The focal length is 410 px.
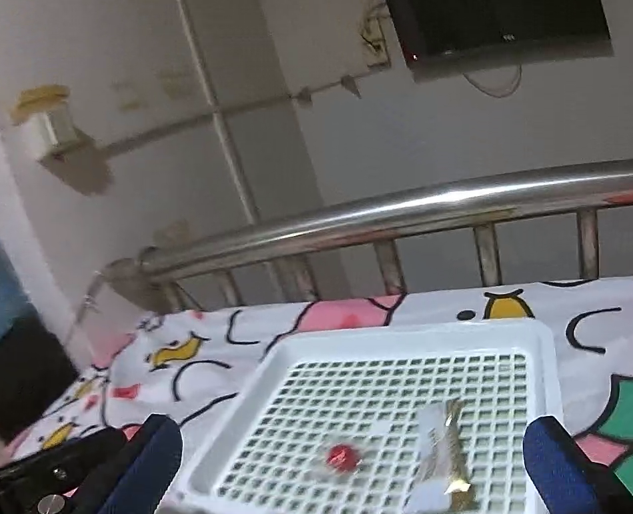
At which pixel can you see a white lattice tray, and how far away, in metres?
(405, 335), 0.425 metres

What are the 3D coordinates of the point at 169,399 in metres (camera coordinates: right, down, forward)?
(-0.200, 0.186, 0.501)

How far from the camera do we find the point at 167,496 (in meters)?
0.338

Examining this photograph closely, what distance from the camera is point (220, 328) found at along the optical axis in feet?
2.124

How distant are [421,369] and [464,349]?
0.051 m

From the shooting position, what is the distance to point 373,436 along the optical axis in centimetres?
33.4

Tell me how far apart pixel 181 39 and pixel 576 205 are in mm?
1075

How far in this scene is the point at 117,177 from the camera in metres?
0.805

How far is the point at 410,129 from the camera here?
1466mm

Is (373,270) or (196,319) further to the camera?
(373,270)

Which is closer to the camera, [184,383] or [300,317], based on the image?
[184,383]

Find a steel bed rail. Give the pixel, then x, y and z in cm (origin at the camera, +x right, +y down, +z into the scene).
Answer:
(452, 202), at (16.8, -7.1, 49.0)

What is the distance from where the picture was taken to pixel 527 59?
118.8cm

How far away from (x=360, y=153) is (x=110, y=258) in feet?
3.555

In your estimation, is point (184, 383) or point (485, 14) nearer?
point (184, 383)

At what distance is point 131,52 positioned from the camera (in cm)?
84.8

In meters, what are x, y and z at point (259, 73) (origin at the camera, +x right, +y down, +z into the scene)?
(-0.213, -0.673, 1.383)

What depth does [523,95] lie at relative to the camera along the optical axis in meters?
1.252

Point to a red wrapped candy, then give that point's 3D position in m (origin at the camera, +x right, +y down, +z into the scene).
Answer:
(342, 457), at (0.019, 0.158, 0.299)

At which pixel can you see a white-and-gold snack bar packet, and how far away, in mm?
(442, 462), 260 mm

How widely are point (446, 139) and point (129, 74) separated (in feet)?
3.594
